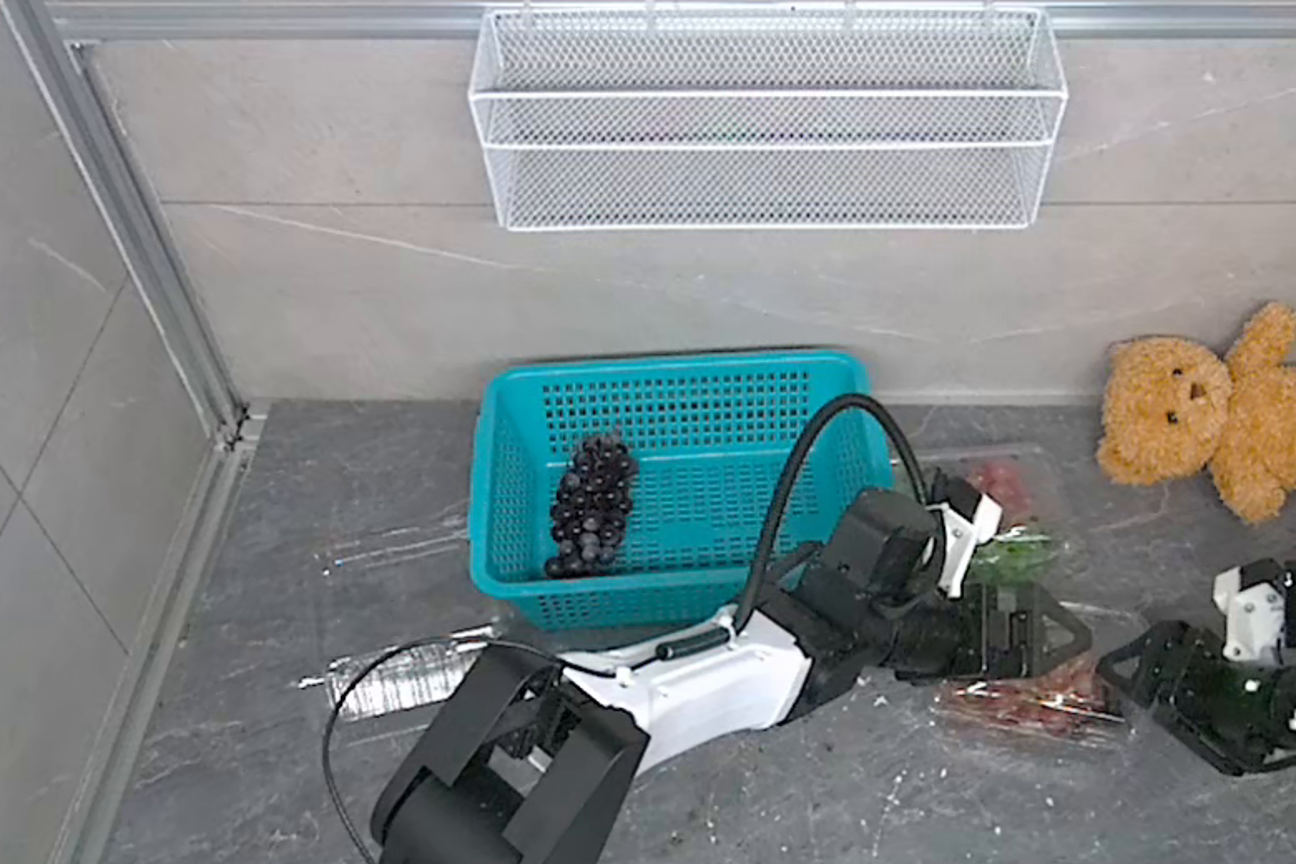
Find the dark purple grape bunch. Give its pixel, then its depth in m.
(589, 507), 1.107 m
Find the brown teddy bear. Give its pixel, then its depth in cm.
(1253, 414), 112.7 cm
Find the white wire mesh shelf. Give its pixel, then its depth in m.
(582, 135), 0.900 m
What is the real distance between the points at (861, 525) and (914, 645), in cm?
11.1
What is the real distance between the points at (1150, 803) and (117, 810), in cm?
82.8
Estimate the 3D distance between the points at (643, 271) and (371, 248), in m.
0.252
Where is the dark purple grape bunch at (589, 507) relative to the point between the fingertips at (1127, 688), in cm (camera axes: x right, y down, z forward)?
-44.2, -14.2, 16.0
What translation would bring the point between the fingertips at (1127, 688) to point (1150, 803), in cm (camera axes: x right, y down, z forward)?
2.3, 9.3, 1.5
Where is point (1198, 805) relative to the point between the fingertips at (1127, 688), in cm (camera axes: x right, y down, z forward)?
6.1, 9.4, 1.3
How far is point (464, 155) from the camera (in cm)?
89.5
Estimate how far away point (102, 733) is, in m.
1.061
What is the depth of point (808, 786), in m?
0.970
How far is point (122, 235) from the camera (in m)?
1.065
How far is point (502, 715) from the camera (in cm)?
57.0
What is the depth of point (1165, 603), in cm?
107.5
